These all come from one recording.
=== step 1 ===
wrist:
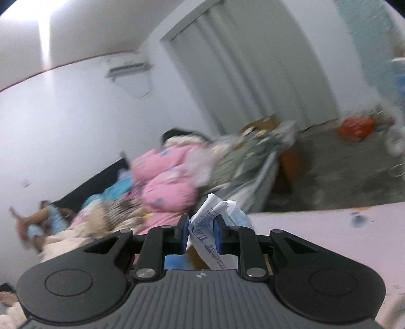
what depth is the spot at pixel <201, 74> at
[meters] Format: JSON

{"answer_m": 2.85}

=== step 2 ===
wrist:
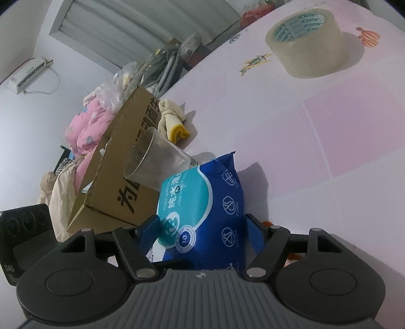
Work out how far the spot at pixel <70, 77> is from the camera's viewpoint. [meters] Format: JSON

{"answer_m": 2.36}

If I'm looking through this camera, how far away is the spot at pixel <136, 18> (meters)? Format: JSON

{"answer_m": 1.95}

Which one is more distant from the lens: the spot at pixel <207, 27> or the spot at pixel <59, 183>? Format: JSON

{"answer": "spot at pixel <207, 27>"}

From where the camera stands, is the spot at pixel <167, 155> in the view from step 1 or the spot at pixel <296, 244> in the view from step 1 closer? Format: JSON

{"answer": "spot at pixel <296, 244> in the view from step 1"}

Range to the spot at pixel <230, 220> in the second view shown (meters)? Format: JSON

{"answer_m": 0.12}

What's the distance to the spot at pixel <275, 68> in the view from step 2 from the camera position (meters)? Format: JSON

{"answer_m": 0.22}

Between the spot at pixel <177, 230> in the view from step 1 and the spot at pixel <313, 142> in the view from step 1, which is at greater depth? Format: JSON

{"answer": "spot at pixel <313, 142> in the view from step 1"}

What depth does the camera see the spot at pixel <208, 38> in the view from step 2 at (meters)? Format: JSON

{"answer_m": 2.27}

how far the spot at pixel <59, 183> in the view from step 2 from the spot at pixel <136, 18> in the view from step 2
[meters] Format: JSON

{"answer_m": 2.77}

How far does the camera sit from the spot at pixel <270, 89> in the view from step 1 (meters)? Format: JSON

{"answer_m": 2.42}

